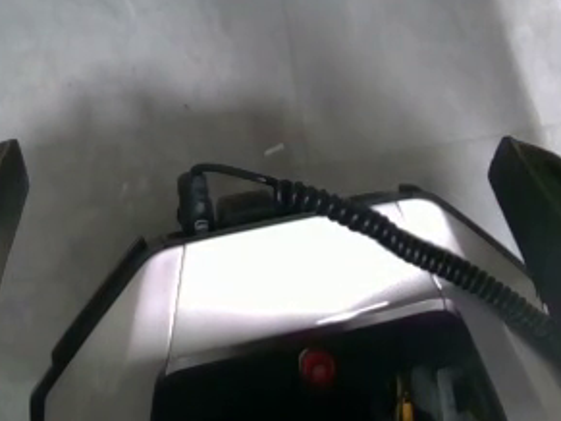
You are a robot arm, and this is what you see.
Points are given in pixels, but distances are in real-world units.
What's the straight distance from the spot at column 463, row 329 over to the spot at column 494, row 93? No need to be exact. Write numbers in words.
Fourteen inches.
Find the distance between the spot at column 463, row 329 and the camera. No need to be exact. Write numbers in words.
Twenty-one inches.
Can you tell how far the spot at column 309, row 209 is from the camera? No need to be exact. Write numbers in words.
Nineteen inches.
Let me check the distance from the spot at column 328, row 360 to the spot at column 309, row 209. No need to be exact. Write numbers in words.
Five inches.
